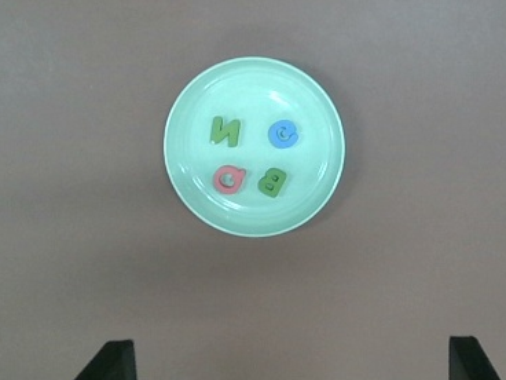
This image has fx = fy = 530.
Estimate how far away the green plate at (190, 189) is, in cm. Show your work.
True size ≈ 20.0 cm
Edges: (164, 147), (345, 147)
Size in the image = 345 - 164 = 181 px
Depth = focal length * true size / size in the image = 530 * 20.0 / 181 = 58.6 cm
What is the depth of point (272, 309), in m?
0.634
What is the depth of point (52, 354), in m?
0.645
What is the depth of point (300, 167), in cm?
60.7
